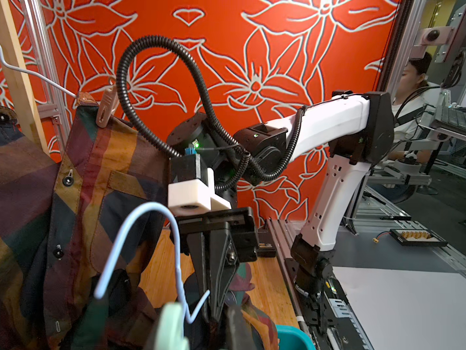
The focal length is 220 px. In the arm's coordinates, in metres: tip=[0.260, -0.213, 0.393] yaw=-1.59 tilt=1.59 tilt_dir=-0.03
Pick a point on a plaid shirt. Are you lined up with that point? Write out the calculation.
Plaid shirt: pixel (1, 226)
Spot straight below the gripper: below the image
Gap right in the image ≈ -0.237 m
Gap up in the image ≈ 0.152 m
Image right, in the arm's axes = (cos(yaw), sin(yaw)) = (cos(-1.59), sin(-1.59)) = (-0.019, -1.000)
Image up, in the arm's axes = (-sin(yaw), cos(yaw)) = (1.000, -0.019)
Move = gap right × image right + gap up × image up = -0.237 × (-0.019, -1.000) + 0.152 × (1.000, -0.019) = (0.157, 0.234) m
Goal = tip + move = (0.260, -0.213) + (0.157, 0.234) = (0.417, 0.021) m
Distance to move = √(0.157² + 0.234²) = 0.282 m
Lined up (within 0.02 m)? 0.282 ≥ 0.02, so no
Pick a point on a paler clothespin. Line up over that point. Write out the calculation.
Paler clothespin: pixel (110, 101)
Spot straight below the gripper: below the image
Gap right in the image ≈ -0.104 m
Gap up in the image ≈ 0.212 m
Image right, in the arm's axes = (cos(yaw), sin(yaw)) = (cos(-1.59), sin(-1.59)) = (-0.019, -1.000)
Image up, in the arm's axes = (-sin(yaw), cos(yaw)) = (1.000, -0.019)
Move = gap right × image right + gap up × image up = -0.104 × (-0.019, -1.000) + 0.212 × (1.000, -0.019) = (0.214, 0.100) m
Goal = tip + move = (0.260, -0.213) + (0.214, 0.100) = (0.474, -0.113) m
Distance to move = √(0.214² + 0.100²) = 0.236 m
Lined up to begin with (within 0.02 m)? 0.236 ≥ 0.02, so no
